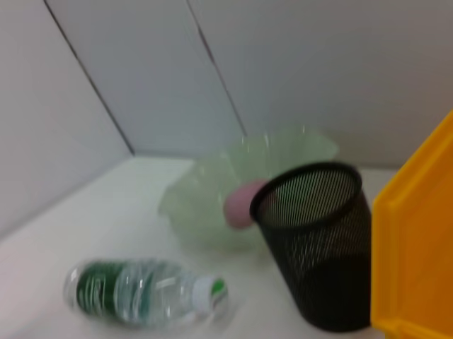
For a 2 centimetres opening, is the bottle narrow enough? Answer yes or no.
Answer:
no
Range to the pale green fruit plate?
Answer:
Approximately 53.3 centimetres.
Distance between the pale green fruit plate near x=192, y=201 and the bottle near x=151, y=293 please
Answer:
My estimate is 17.3 centimetres.
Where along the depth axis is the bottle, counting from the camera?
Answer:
37.6 centimetres, roughly.
